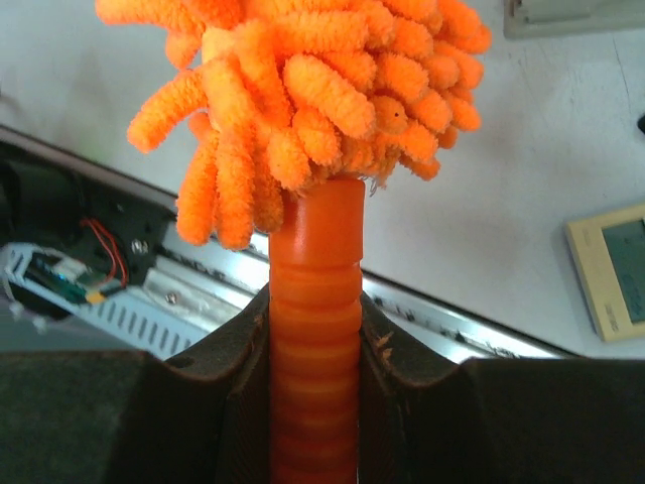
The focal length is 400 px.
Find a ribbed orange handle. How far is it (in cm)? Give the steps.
Position in the image: (316, 247)
Edges: (270, 330), (357, 332)
Span in the image = √((357 - 270)² + (332 - 330)²) = 87 px
Physical span ≈ 2.2 cm
Depth = focal length · physical span / span in the image = 400 · 2.2 / 87 = 10.1 cm
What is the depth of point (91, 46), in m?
0.349
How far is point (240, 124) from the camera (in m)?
0.081
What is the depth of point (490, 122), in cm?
27.0
